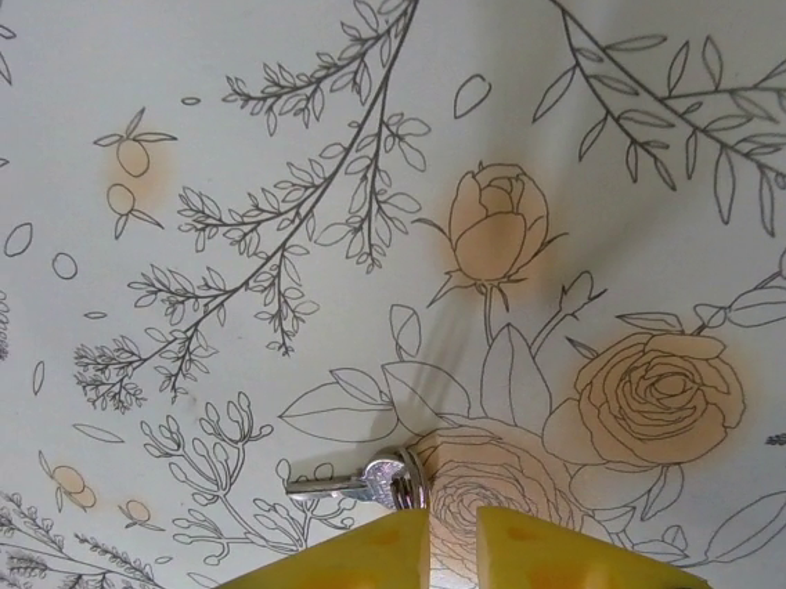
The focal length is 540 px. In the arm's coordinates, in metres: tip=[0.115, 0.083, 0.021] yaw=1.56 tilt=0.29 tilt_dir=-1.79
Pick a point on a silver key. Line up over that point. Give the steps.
Silver key: at (345, 480)
Going straight down, the gripper lands at: (473, 480)
Error right in the picture ≈ -0.027 m
Error up in the picture ≈ -0.005 m
Picture right, in the arm's axes = (cos(yaw), sin(yaw)) = (cos(1.56), sin(1.56)) = (0.011, 1.000)
Picture up, in the arm's axes = (-sin(yaw), cos(yaw)) = (-1.000, 0.011)
Move = error right × picture right + error up × picture up = -0.027 × (0.011, 1.000) + (-0.005) × (-1.000, 0.011) = (0.005, -0.027) m
Goal = tip + move = (0.115, 0.083) + (0.005, -0.027) = (0.120, 0.056) m
Distance to move = √(0.005² + (-0.027)²) = 0.027 m
Already lined up (within 0.02 m)? 0.027 ≥ 0.02, so no
